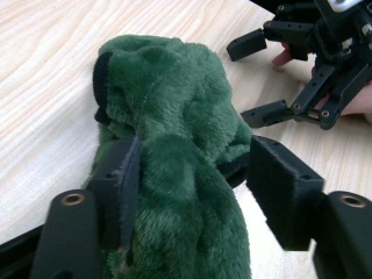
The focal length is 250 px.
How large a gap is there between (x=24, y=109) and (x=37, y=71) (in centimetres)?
4.2

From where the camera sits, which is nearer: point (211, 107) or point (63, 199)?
point (63, 199)

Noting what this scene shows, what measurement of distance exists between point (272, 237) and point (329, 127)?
0.100 m

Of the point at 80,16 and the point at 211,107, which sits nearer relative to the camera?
the point at 211,107

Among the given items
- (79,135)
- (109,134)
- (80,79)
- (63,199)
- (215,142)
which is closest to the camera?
(63,199)

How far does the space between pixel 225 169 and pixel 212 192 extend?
0.062 meters

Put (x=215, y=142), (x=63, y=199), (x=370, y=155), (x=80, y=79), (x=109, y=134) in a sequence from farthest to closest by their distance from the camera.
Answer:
(x=370, y=155) → (x=80, y=79) → (x=109, y=134) → (x=215, y=142) → (x=63, y=199)

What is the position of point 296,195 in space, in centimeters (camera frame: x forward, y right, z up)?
(7.4, 3.2, -1.6)

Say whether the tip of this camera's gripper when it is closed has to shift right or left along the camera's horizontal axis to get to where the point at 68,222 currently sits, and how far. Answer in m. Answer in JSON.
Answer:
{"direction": "left", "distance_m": 0.031}

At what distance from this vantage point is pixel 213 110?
5.84 inches

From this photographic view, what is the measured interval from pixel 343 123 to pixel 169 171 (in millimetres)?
270

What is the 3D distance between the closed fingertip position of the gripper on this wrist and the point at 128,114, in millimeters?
64

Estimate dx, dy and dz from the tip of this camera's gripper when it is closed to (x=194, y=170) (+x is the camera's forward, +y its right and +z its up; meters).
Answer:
(-0.006, 0.000, -0.006)

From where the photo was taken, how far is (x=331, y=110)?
0.664ft

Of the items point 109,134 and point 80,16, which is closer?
point 109,134

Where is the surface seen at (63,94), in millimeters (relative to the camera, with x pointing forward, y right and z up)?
(213, -106, 39)

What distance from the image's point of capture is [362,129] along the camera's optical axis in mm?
297

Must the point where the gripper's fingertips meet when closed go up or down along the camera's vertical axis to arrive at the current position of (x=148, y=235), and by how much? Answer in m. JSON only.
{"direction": "down", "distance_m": 0.027}

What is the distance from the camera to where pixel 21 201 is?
164mm

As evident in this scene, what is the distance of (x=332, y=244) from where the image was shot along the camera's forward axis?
6.5 centimetres

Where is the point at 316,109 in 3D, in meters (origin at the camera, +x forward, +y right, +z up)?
(0.212, 0.107, 0.024)

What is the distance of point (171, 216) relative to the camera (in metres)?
0.091

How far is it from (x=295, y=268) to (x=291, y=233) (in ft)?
0.486

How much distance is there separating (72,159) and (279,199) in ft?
0.515

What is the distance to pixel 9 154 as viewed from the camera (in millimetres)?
176

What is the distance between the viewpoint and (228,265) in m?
0.102

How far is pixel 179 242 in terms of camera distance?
0.089m
